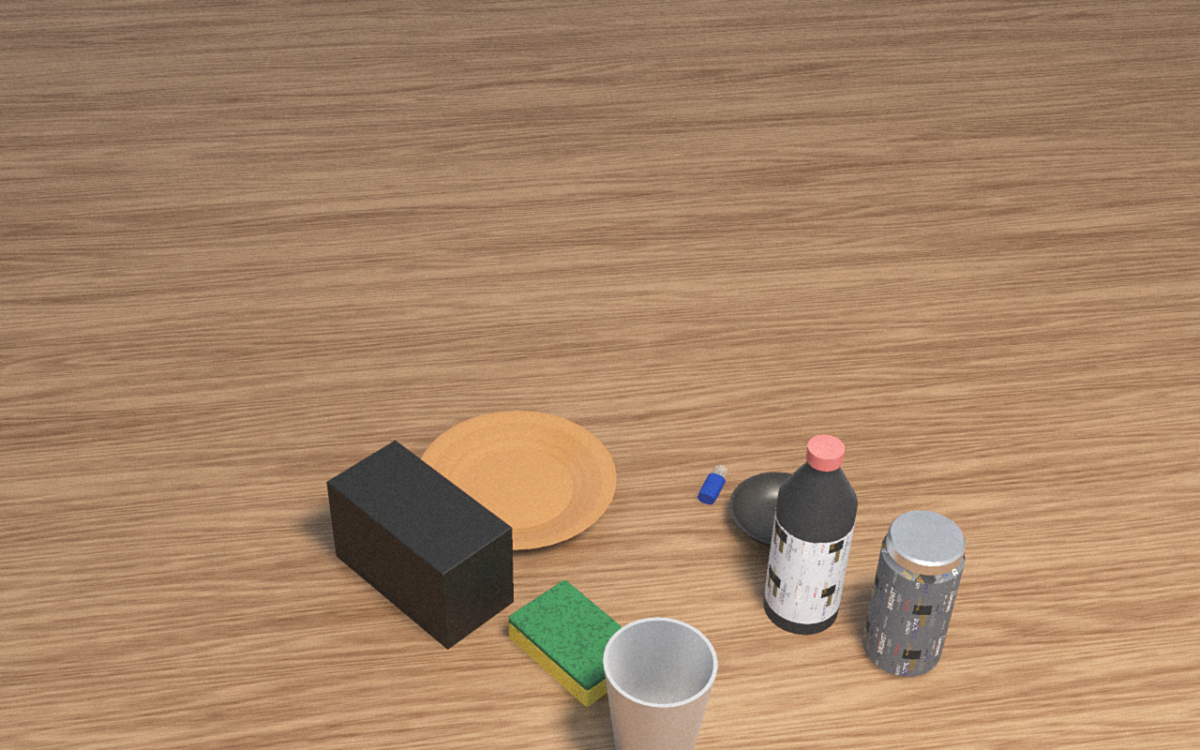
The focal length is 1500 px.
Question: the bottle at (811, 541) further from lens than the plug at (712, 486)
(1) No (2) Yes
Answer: 1

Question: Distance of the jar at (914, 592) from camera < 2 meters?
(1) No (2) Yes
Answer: 2

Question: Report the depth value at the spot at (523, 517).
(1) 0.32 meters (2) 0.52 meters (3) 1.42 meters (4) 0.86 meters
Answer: 3

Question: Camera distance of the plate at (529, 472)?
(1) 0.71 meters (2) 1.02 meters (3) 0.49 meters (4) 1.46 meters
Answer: 4

